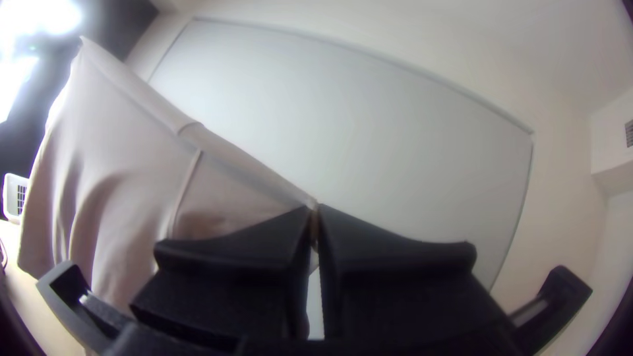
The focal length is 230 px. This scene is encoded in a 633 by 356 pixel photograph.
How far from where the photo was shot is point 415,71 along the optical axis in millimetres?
652

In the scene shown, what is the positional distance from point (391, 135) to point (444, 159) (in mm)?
174

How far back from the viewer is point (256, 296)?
3.6 cm

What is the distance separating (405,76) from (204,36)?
84.6 cm

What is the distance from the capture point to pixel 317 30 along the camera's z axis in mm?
712

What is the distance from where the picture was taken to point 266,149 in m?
0.658

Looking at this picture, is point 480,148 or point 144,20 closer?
point 480,148

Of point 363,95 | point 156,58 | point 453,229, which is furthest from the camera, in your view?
point 156,58

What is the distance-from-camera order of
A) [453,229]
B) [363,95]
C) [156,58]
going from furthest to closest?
[156,58] → [363,95] → [453,229]

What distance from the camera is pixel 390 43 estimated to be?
0.666m

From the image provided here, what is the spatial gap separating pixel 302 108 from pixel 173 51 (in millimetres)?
746

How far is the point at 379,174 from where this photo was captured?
0.596 meters

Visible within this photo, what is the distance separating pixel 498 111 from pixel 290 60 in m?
0.738

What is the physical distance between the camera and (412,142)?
1.977 feet

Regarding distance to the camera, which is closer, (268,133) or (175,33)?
(268,133)

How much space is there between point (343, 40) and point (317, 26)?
108 millimetres

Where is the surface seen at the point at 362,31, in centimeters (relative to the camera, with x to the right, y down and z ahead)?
(15.4, -40.5, 68.4)

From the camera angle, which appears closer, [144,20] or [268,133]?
[268,133]

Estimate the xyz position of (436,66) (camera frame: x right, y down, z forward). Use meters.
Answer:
(0.397, -0.282, 0.638)

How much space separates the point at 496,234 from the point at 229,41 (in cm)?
117.7

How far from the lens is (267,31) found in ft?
2.536

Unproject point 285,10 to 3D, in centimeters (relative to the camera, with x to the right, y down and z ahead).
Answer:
(-12.0, -53.9, 74.4)

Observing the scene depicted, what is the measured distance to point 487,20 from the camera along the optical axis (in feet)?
1.524
